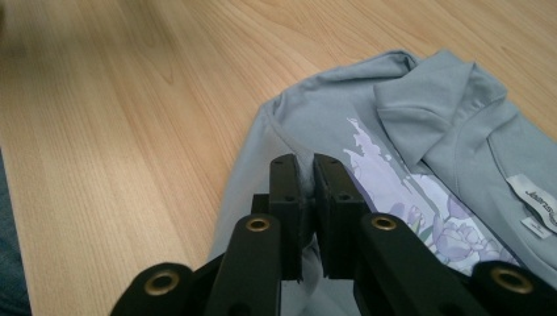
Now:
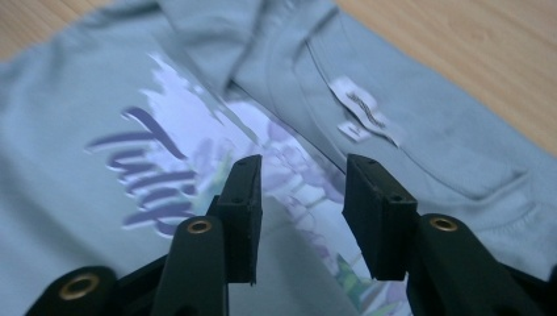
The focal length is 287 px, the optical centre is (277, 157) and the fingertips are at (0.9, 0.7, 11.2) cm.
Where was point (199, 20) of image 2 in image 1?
[406, 105]
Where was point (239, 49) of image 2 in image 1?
[438, 135]
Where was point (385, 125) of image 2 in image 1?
out of view
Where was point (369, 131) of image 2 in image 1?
[552, 231]
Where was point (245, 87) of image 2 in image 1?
[432, 166]
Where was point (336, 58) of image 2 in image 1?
[515, 156]
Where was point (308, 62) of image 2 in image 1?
[486, 154]
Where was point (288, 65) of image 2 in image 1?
[471, 153]
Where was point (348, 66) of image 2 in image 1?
[527, 166]
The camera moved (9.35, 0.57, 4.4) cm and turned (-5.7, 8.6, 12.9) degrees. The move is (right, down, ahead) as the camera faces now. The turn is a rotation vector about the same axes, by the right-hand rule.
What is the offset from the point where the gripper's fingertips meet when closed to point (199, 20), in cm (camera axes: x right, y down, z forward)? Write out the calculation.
Match in image 1: (406, 105)
Lens distortion: small
Corrected for the turn = (406, 105) rotated by (5.7, -8.6, -12.9) degrees = (343, 56)
Shift in x = 343 − 199 = 144 px
Pixels from centre = 343 − 277 = 66 px
Depth = (focal length × move right − pixels from centre × move ahead) / shift = (287 × 9.35 − 66 × 4.4) / 144 = (2683.45 − 290.4) / 144 = 2393.05 / 144 = 16.6 cm
Right of the camera = (x − centre x) × depth / focal length = (199 − 277) × 16.6 / 287 = -4.5 cm
Down from the camera = (y − centre y) × depth / focal length = (20 − 157) × 16.6 / 287 = -7.9 cm
From the fingertips = (right, down, depth) − fingertips = (-4.5, -7.9, 16.6) − (0.9, 0.7, 11.2) = (-5.4, -8.6, 5.4) cm
Between the fingers? no
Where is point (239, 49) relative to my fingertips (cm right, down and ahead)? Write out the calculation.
Match in image 1: (438, 135)
Lens distortion: small
Corrected for the turn = (438, 135) rotated by (5.7, -8.6, -12.9) degrees = (377, 79)
Shift in x = 377 − 239 = 138 px
Pixels from centre = 377 − 277 = 100 px
Depth = (focal length × move right − pixels from centre × move ahead) / shift = (287 × 9.35 − 100 × 4.4) / 138 = (2683.45 − 440) / 138 = 2243.45 / 138 = 16.3 cm
Right of the camera = (x − centre x) × depth / focal length = (239 − 277) × 16.3 / 287 = -2.2 cm
Down from the camera = (y − centre y) × depth / focal length = (49 − 157) × 16.3 / 287 = -6.1 cm
From the fingertips = (right, down, depth) − fingertips = (-2.2, -6.1, 16.3) − (0.9, 0.7, 11.2) = (-3.1, -6.8, 5.1) cm
Between the fingers? no
